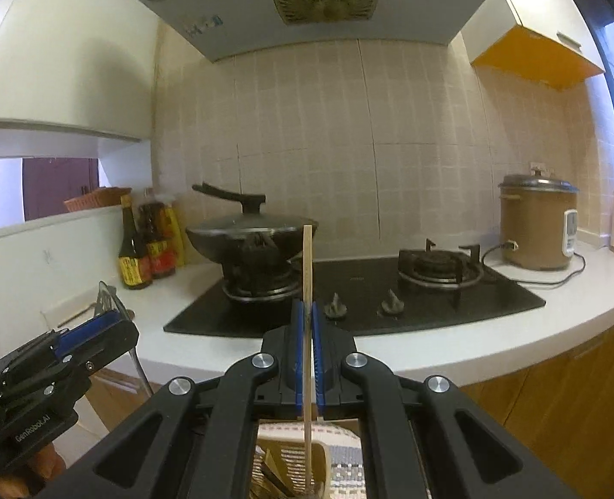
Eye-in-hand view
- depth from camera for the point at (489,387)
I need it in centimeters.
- 31.1 cm.
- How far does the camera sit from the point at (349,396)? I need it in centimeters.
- 7.0 cm.
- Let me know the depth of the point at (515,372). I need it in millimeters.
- 300 mm.
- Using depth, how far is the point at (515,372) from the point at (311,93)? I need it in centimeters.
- 92.3 cm.
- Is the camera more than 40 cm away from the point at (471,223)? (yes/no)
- Yes.
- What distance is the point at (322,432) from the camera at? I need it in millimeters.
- 318 mm.
